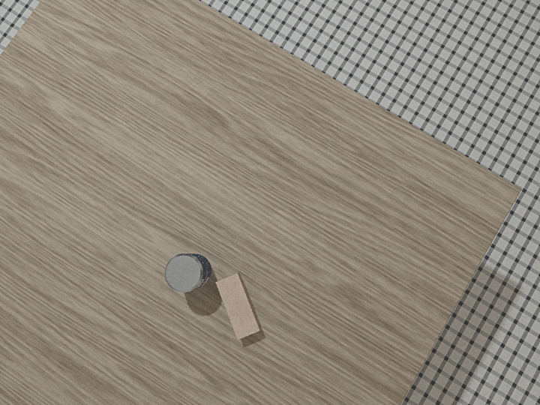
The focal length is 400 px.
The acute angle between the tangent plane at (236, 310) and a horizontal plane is 0 deg.
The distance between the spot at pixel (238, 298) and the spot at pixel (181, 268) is 14 centimetres.
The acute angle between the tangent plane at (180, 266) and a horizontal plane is 0 deg.
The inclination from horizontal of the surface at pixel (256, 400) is 0 deg.
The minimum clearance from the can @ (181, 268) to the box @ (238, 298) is 2 centimetres.
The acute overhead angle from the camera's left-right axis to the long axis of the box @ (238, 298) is 68 deg.
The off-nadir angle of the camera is 8 deg.
